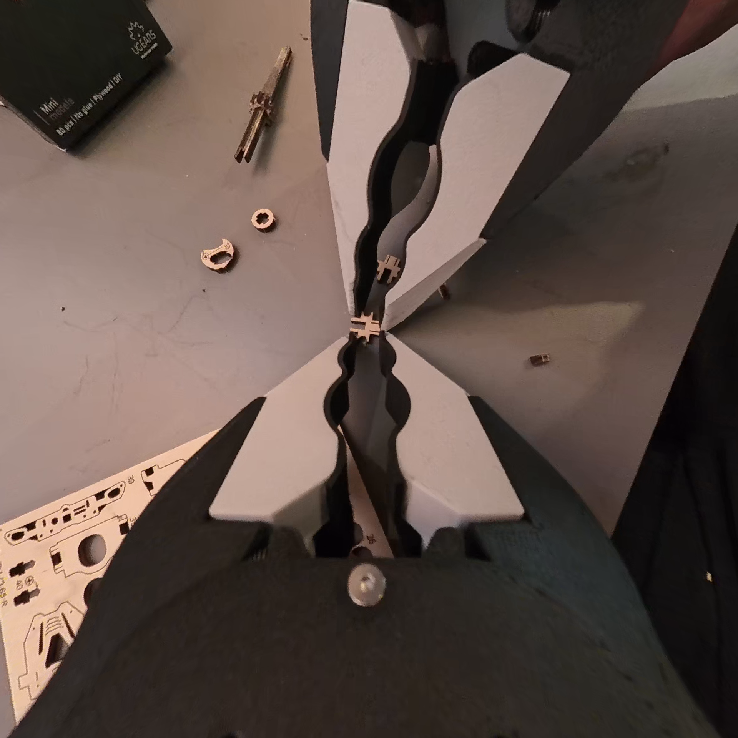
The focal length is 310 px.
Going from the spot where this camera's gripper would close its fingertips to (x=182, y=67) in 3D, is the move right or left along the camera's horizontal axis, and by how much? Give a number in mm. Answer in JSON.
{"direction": "left", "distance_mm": 120}

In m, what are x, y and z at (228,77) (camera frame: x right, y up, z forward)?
(-0.089, 0.184, 0.195)

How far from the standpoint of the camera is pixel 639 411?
140mm

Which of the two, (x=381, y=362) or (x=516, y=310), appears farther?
(x=516, y=310)

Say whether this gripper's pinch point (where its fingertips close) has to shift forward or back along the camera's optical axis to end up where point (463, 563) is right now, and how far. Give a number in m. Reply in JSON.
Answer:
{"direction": "back", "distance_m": 0.100}

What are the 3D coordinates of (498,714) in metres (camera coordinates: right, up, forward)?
(0.016, -0.042, 0.038)

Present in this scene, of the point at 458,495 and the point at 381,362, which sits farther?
the point at 381,362

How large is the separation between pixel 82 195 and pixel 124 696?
0.806ft

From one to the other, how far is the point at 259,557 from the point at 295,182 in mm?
185

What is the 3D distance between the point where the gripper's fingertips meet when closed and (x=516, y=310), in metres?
0.074

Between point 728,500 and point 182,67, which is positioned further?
point 182,67

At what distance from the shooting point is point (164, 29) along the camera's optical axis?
0.207 meters

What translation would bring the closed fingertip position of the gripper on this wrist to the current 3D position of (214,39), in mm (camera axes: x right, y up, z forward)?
(-101, 200, 51)

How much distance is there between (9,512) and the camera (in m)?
0.146

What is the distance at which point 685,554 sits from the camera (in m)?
0.146

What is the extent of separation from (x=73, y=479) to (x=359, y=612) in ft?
0.569

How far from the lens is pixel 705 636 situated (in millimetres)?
138

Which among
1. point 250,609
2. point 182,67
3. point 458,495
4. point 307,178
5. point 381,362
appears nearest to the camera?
point 250,609

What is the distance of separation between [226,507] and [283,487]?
0.012 m

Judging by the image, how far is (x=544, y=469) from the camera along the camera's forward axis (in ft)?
0.236

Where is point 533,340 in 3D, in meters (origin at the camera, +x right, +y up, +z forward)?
(0.080, 0.014, 0.150)

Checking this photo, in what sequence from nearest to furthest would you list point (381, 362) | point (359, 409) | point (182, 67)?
point (381, 362) < point (359, 409) < point (182, 67)

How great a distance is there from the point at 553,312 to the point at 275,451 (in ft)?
0.476

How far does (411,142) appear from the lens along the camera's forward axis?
4.87 inches

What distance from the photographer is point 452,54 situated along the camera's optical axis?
98 mm

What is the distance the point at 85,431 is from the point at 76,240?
0.361 ft

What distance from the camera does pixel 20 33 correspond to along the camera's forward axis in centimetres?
14.9
